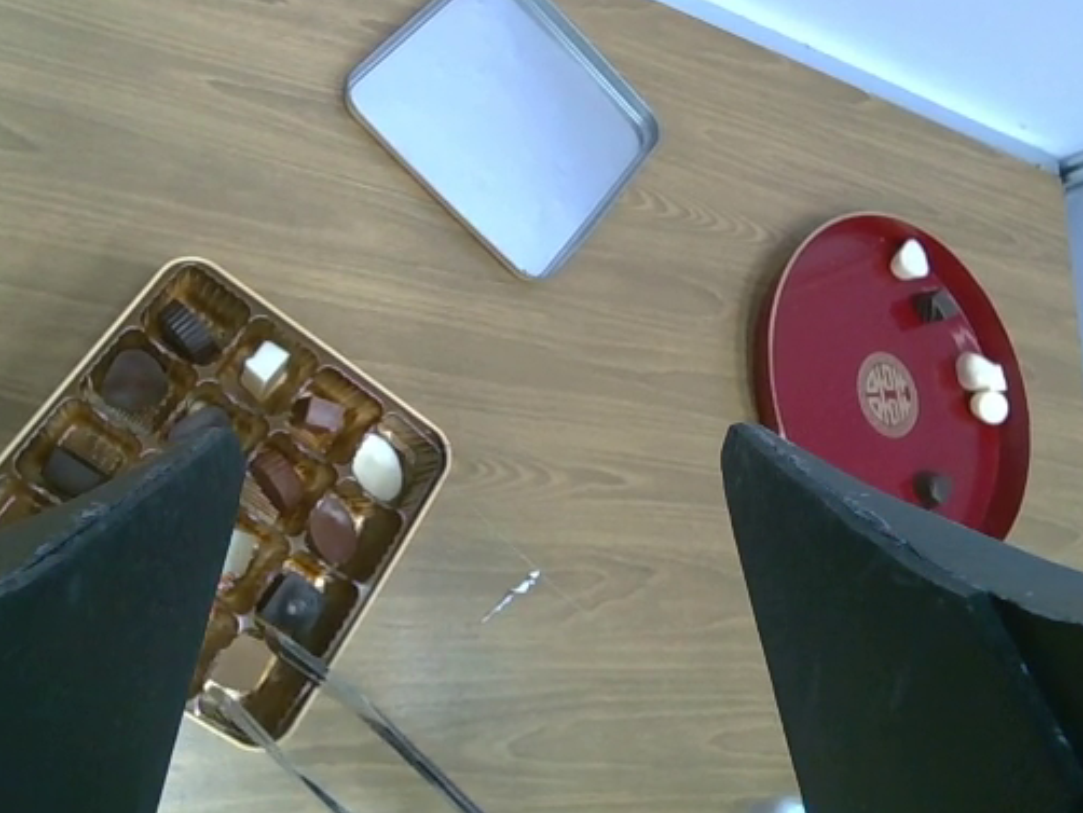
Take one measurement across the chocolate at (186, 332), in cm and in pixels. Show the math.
Actual size ≈ 3.7 cm
Edges: (162, 309), (213, 359)
Size in pixels = √((213 - 162)² + (359 - 309)²) = 71 px
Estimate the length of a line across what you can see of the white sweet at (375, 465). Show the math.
Actual size ≈ 3.2 cm
Edges: (359, 448), (400, 490)
Size in pixels = √((400 - 359)² + (490 - 448)²) = 59 px
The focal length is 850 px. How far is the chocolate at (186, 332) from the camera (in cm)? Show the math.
Depth = focal length × actual size / size in pixels = 850 × 3.7 / 71 = 44.3 cm
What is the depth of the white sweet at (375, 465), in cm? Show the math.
Depth = focal length × actual size / size in pixels = 850 × 3.2 / 59 = 46.1 cm
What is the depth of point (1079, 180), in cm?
92.7
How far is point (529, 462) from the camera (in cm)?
54.4
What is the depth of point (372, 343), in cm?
51.4
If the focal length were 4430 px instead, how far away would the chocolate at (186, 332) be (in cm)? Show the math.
Depth = focal length × actual size / size in pixels = 4430 × 3.7 / 71 = 230.9 cm
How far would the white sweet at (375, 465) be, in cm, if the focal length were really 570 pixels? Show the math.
Depth = focal length × actual size / size in pixels = 570 × 3.2 / 59 = 30.9 cm
